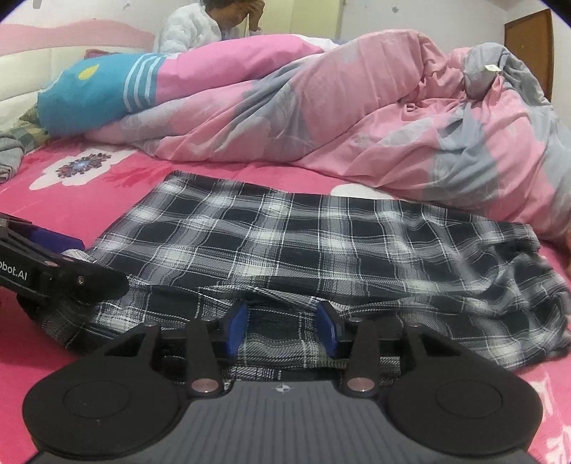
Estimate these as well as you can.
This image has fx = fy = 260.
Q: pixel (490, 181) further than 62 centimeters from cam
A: nope
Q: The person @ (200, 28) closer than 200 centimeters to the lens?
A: yep
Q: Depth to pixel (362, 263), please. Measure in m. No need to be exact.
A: 0.22 meters
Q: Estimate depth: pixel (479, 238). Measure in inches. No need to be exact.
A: 9 inches
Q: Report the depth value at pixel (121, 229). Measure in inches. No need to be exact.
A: 9 inches
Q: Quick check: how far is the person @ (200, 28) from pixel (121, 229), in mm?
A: 935 millimeters
